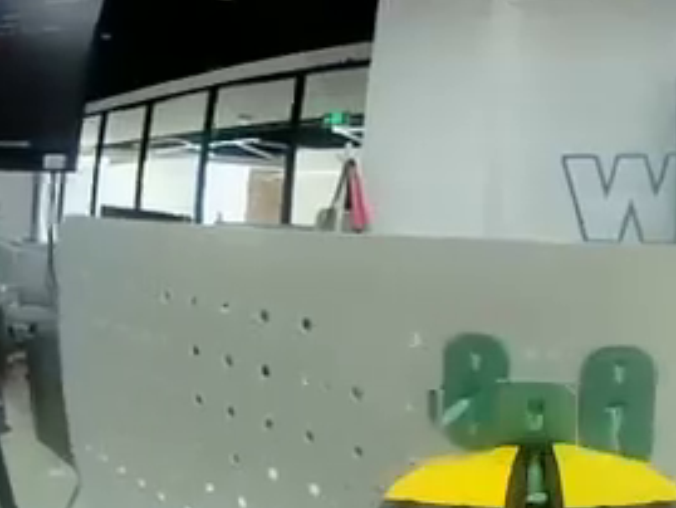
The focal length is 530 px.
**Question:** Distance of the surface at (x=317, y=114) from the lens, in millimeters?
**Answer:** About 4188 millimeters.

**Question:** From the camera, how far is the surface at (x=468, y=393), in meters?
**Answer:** About 0.185 meters.

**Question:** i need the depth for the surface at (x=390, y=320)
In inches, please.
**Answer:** About 8.0 inches.

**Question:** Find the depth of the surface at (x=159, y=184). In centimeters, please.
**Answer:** About 545.2 centimeters.

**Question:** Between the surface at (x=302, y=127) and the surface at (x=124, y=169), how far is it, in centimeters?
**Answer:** About 273.7 centimeters.

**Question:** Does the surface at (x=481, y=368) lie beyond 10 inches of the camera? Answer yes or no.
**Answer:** No.

